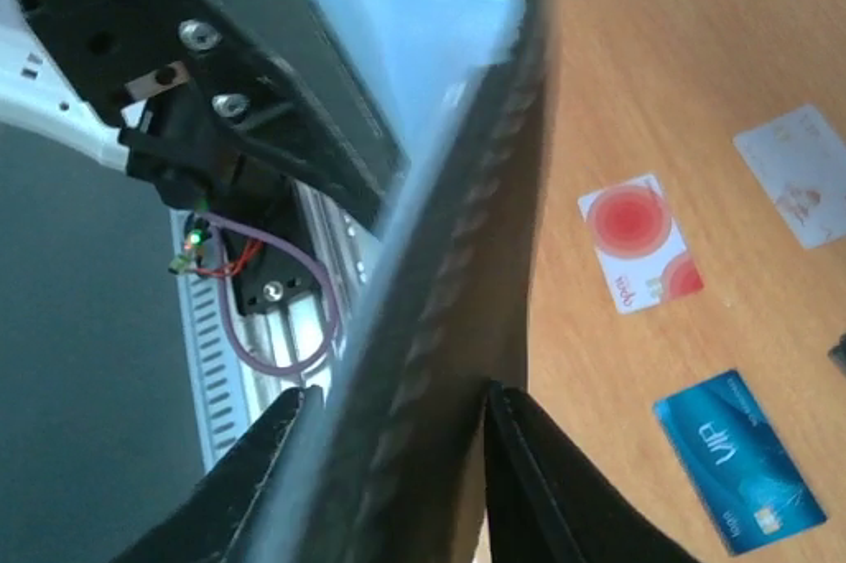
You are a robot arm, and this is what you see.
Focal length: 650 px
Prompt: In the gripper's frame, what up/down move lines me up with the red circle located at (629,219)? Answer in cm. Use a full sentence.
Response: The up/down offset of the red circle located at (629,219) from the tool axis, in the gripper's own frame, is 13.3 centimetres down.

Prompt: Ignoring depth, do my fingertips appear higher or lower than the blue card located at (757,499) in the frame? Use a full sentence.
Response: The fingertips are higher in the frame.

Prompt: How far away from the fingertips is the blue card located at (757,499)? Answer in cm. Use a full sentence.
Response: From the end effector fingertips to the blue card located at (757,499) it is 34.4 centimetres.

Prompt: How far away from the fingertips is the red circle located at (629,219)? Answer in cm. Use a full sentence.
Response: From the end effector fingertips to the red circle located at (629,219) it is 37.0 centimetres.

